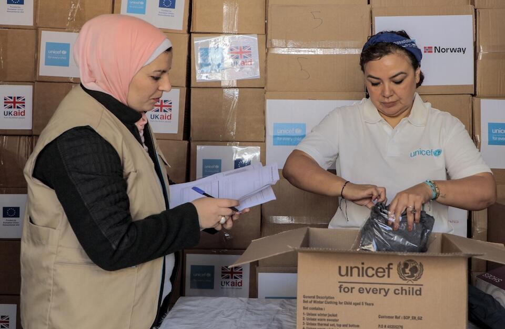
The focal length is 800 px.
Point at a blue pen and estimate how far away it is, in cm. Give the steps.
Pixel: (209, 196)
Opposite edges: (191, 187), (240, 211)
Apparent size = √((240 − 191)² + (211 − 187)²) = 55 px
Physical size ≈ 14.4 cm
Depth = focal length × physical size ÷ apparent size = 800 × 14.4 ÷ 55 = 209.5 cm
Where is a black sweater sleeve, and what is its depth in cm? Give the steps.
Pixel: (109, 204)
Opposite edges: (46, 147), (169, 253)
Apparent size = √((169 − 46)² + (253 − 147)²) = 162 px
Physical size ≈ 36.2 cm
Depth = focal length × physical size ÷ apparent size = 800 × 36.2 ÷ 162 = 178.8 cm
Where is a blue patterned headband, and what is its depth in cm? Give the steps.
Pixel: (396, 41)
Opposite edges: (370, 38), (420, 49)
Apparent size = √((420 − 370)² + (49 − 38)²) = 51 px
Physical size ≈ 15.0 cm
Depth = focal length × physical size ÷ apparent size = 800 × 15.0 ÷ 51 = 235.3 cm
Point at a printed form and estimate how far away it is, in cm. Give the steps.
Pixel: (232, 186)
Opposite edges: (170, 193), (278, 179)
Apparent size = √((278 − 170)² + (193 − 179)²) = 109 px
Physical size ≈ 28.8 cm
Depth = focal length × physical size ÷ apparent size = 800 × 28.8 ÷ 109 = 211.4 cm
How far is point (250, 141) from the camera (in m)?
3.068
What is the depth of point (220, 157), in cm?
307.8
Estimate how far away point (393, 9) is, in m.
2.982
